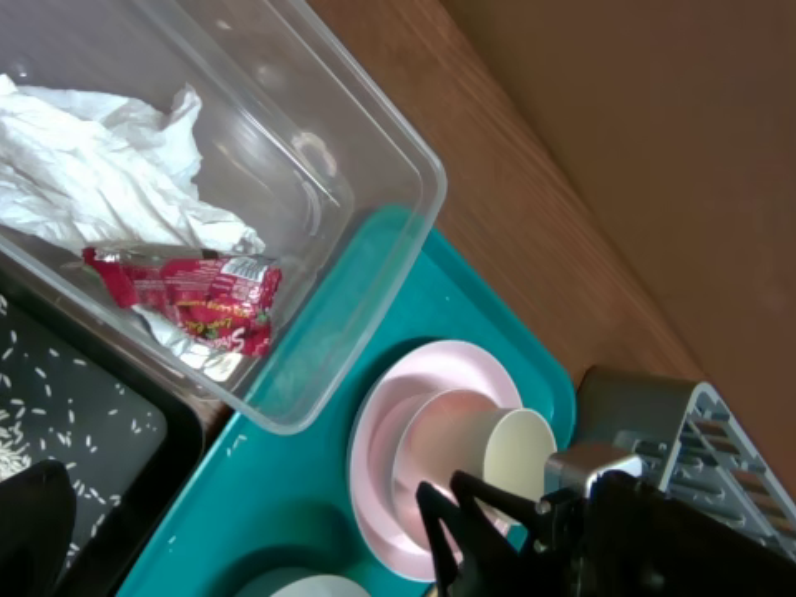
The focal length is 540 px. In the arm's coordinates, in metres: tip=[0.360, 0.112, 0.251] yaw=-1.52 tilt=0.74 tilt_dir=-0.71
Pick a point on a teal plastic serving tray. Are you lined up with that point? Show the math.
Teal plastic serving tray: at (259, 516)
Where the gripper would land if lowered vertically: (97, 376)
Error right in the image ≈ 0.103 m
Error up in the image ≈ -0.097 m
Image right, in the arm's axes = (cos(yaw), sin(yaw)) = (cos(-1.52), sin(-1.52)) = (0.051, -0.999)
Image up, in the arm's axes = (-sin(yaw), cos(yaw)) = (0.999, 0.051)
Move = error right × image right + error up × image up = 0.103 × (0.051, -0.999) + (-0.097) × (0.999, 0.051) = (-0.092, -0.108) m
Target = tip + move = (0.360, 0.112) + (-0.092, -0.108) = (0.268, 0.004) m
Length of the move = √((-0.092)² + (-0.108)²) = 0.142 m
Lined up (within 0.02 m)? 0.142 ≥ 0.02, so no
